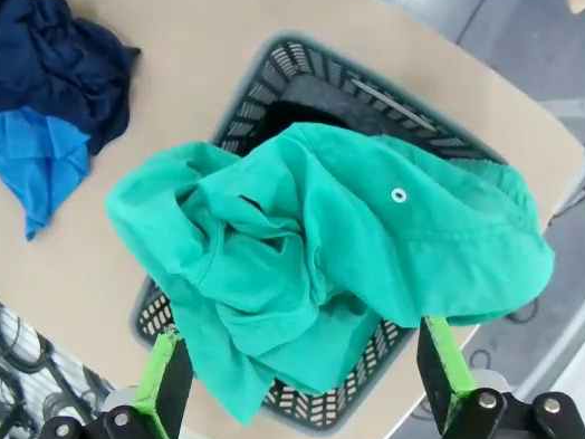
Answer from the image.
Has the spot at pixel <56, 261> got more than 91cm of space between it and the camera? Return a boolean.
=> false
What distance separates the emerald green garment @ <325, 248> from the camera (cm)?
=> 23.1
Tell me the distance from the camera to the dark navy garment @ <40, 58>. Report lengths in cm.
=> 33.9
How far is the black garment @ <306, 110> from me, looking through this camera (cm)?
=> 40.3
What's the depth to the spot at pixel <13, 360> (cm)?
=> 69.8
